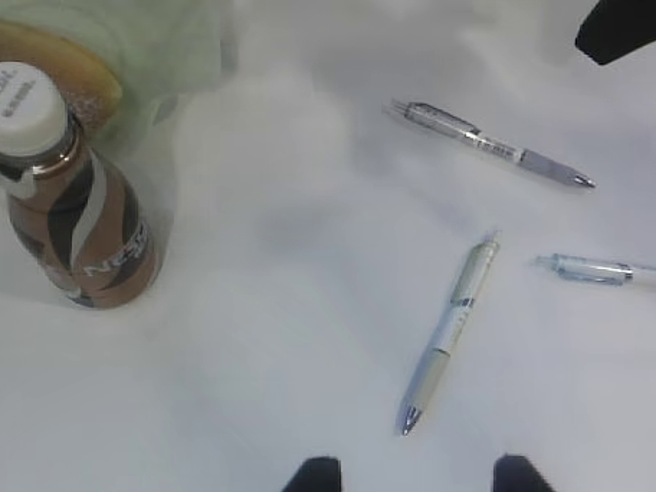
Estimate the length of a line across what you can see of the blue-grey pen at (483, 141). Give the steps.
True span ≈ 14.7 cm
Edges: (393, 101), (589, 188)
Span in pixels = sqrt((589 - 393)^2 + (188 - 101)^2) = 214 px
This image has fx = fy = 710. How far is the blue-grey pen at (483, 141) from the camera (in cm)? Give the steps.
Depth = focal length * true span / span in pixels = 710 * 14.7 / 214 = 48.8 cm
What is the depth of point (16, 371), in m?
0.39
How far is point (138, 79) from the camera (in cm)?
45.2
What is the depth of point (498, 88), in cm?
50.3
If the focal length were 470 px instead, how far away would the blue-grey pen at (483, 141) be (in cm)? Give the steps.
Depth = focal length * true span / span in pixels = 470 * 14.7 / 214 = 32.3 cm
